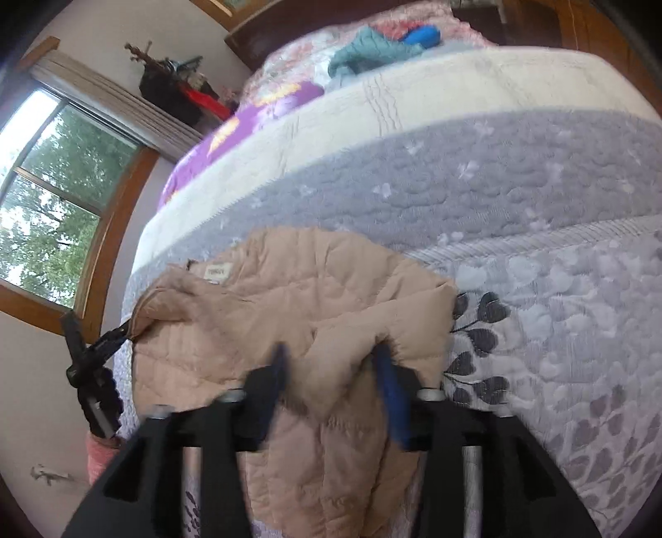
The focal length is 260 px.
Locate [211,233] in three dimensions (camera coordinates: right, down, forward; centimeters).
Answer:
(-20.8, -8.5, 39.6)

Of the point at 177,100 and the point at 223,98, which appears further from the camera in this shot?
the point at 223,98

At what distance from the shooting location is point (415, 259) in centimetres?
19.7

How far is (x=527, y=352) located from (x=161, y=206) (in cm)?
125.5

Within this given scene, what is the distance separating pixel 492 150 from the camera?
18.3cm

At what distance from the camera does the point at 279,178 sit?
13.18 inches

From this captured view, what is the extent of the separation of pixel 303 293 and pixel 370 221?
91 millimetres

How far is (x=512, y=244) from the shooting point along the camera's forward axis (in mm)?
156

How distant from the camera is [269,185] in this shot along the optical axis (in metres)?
0.342

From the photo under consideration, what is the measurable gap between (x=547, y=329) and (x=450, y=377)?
0.079 meters

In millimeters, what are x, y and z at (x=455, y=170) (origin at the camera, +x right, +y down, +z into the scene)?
(113, -103, 198)

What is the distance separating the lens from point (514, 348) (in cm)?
13.7

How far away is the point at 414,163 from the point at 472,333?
0.556 feet

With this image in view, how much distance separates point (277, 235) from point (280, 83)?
5.512ft

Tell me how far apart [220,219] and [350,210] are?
253 millimetres

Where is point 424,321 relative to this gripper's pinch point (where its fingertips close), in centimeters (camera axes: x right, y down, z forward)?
(5.2, -1.4, 1.2)

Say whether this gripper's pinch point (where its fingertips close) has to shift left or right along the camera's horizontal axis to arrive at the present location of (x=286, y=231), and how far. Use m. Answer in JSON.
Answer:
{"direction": "left", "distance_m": 0.050}

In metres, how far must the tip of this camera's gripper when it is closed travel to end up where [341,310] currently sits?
0.071

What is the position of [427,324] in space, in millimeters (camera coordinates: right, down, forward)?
(55, 24, 140)

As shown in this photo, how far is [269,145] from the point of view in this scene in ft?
1.292

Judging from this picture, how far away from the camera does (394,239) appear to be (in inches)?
8.43

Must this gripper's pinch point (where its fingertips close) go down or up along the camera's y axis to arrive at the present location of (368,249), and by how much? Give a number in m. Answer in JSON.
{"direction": "up", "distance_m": 0.063}

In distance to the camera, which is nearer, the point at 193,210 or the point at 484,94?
the point at 484,94

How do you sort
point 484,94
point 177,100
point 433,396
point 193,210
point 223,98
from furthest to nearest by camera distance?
point 223,98
point 177,100
point 193,210
point 484,94
point 433,396

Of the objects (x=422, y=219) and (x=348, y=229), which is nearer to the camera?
(x=422, y=219)

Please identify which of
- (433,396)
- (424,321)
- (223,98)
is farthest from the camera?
(223,98)

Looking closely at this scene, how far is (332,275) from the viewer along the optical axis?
215mm
